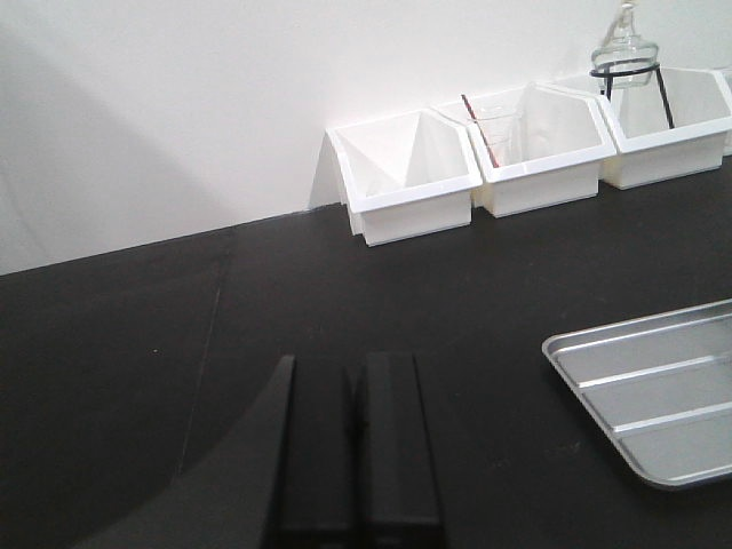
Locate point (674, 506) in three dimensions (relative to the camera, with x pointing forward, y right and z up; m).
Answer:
(0.285, 0.159, -0.129)

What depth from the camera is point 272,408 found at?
0.306ft

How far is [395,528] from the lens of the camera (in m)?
0.069

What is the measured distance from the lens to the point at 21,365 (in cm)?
56.3

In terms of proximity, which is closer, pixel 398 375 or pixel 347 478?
pixel 347 478

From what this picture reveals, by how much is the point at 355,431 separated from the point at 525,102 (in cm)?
81.2

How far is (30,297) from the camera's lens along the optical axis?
0.730 m

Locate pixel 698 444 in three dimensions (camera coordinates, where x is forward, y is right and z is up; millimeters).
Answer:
(314, 188, -108)

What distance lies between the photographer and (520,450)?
0.338 metres

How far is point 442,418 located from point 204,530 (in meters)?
0.042

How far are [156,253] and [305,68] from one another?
0.336m

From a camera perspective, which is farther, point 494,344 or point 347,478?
point 494,344

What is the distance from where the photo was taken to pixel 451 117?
2.414ft

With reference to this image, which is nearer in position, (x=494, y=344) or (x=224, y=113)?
(x=494, y=344)

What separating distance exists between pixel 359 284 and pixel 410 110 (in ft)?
1.135

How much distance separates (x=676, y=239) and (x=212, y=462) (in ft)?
1.875

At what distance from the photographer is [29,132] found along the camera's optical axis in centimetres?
77.4

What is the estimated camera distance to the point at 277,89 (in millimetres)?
792

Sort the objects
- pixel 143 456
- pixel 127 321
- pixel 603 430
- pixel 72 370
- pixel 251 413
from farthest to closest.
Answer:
1. pixel 127 321
2. pixel 72 370
3. pixel 143 456
4. pixel 603 430
5. pixel 251 413

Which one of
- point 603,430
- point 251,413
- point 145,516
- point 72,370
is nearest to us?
point 145,516

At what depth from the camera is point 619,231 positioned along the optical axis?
58.5cm

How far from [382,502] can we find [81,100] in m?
0.824

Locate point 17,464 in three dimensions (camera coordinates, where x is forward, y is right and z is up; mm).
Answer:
(414, -249, -159)
